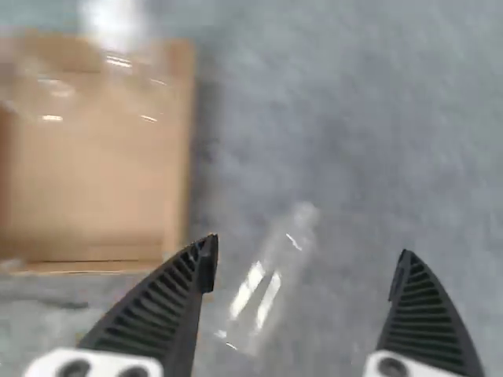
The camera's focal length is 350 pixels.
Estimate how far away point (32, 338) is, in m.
0.260
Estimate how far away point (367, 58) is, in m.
0.296
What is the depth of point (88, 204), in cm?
27.1
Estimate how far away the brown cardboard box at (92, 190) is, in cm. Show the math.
Physical size ≈ 16.3 cm
Endpoints: (88, 271), (99, 56)
Size in the image = √((99 - 88)² + (271 - 56)²) = 215 px
Distance = focal length × physical size / size in the image = 350 × 16.3 / 215 = 26.5 cm
